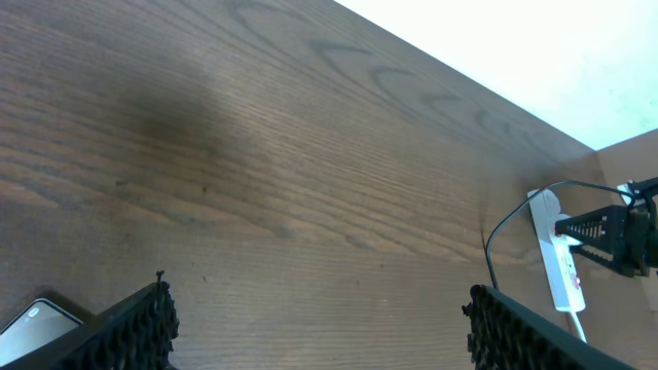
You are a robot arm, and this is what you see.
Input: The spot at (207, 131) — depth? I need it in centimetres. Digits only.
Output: 30.6
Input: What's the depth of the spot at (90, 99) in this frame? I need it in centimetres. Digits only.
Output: 26.1
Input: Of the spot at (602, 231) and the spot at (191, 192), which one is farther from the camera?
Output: spot at (602, 231)
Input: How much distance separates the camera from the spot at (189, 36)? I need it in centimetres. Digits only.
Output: 32.8
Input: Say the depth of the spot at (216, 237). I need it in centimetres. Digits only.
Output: 28.0
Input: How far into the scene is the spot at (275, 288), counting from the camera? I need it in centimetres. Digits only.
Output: 29.4
